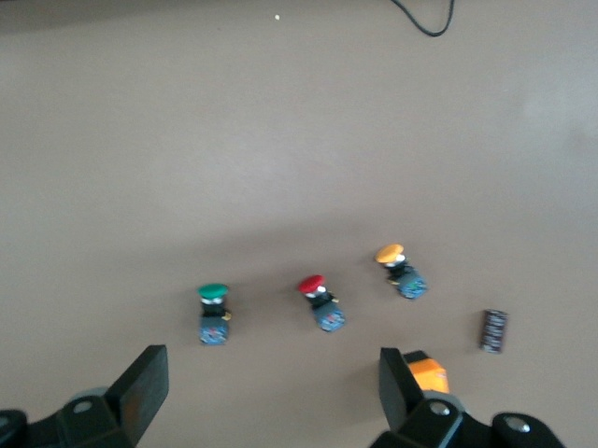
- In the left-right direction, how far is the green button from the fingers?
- It's 104 mm to the left.
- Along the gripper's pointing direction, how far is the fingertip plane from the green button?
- 328 mm from the fingertips.
